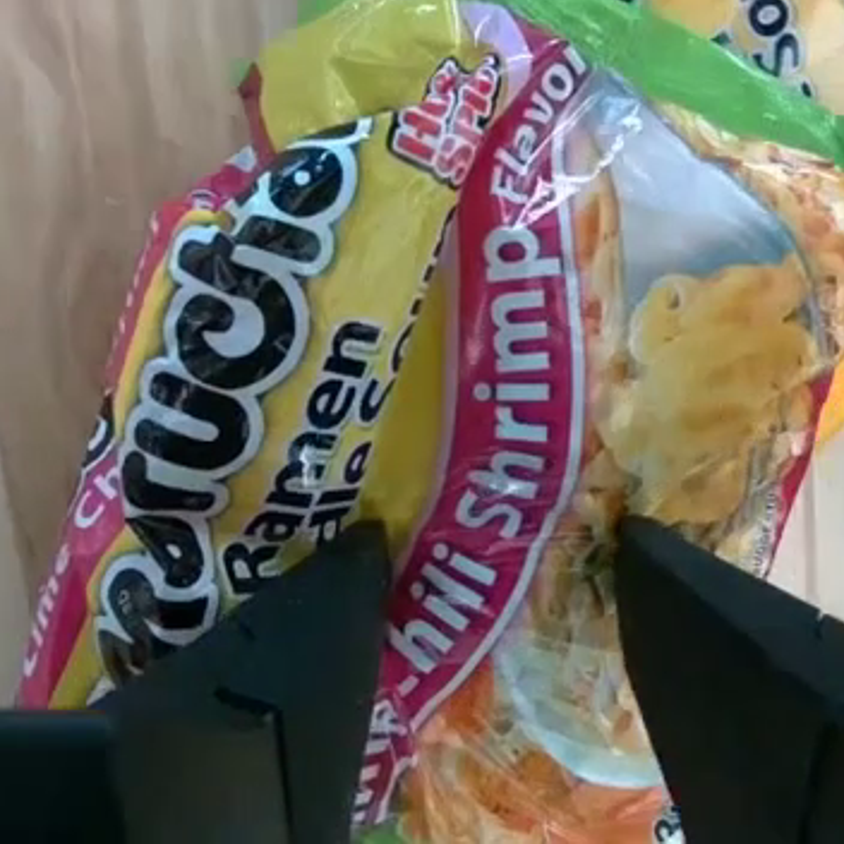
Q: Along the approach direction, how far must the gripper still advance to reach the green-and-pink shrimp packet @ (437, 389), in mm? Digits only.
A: 6
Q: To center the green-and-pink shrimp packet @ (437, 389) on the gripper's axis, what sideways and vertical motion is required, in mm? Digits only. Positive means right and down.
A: -8, -22
